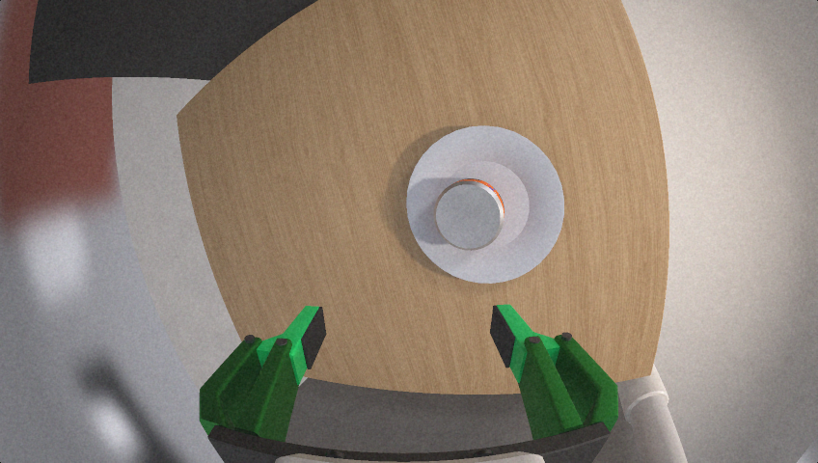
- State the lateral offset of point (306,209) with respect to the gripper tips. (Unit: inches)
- 6.6 inches left
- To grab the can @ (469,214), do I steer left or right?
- right
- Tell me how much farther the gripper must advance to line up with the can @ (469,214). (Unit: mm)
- 203 millimeters
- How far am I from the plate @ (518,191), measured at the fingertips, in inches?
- 10.2 inches
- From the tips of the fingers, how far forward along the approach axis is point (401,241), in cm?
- 27.8 centimeters
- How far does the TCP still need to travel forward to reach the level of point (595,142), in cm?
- 18.2 centimeters
